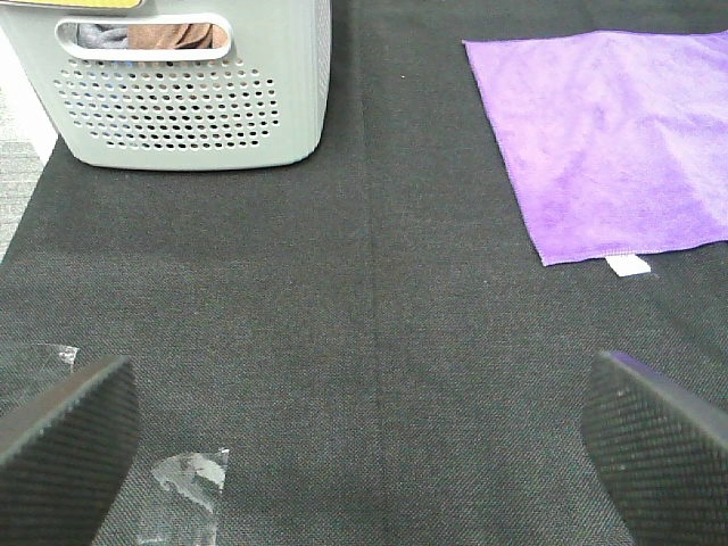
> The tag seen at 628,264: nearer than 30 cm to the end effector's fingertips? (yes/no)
No
